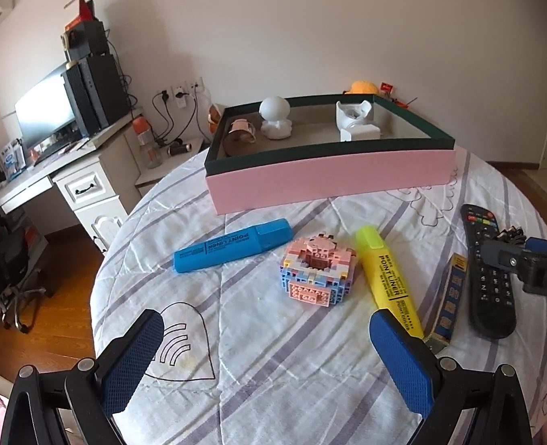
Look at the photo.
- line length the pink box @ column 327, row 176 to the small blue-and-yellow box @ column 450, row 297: 6.2 inches
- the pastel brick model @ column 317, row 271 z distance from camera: 6.1 inches
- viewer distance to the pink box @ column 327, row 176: 9.4 inches
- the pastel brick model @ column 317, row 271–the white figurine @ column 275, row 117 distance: 11.1 inches
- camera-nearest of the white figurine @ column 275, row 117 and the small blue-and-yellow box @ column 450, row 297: The small blue-and-yellow box
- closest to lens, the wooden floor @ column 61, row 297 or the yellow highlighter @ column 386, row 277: The yellow highlighter
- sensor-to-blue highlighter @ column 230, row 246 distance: 7.8 inches
